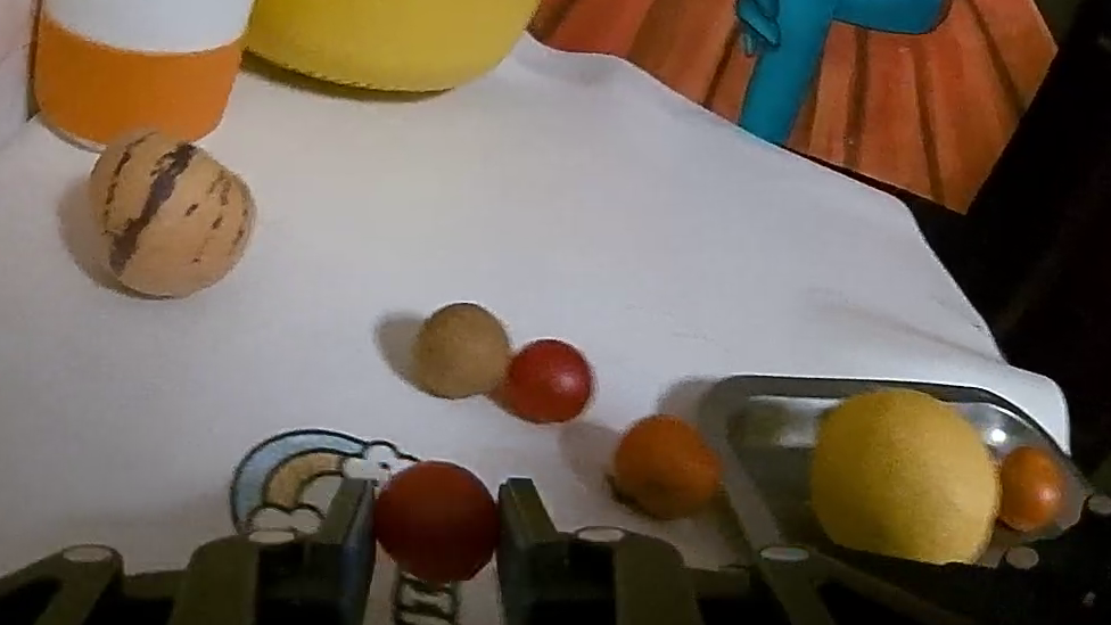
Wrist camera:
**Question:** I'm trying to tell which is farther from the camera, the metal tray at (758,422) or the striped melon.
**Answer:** metal tray

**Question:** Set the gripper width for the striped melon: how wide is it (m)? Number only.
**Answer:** 0.042

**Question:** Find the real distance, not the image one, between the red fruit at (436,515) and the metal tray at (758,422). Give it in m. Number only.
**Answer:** 0.157

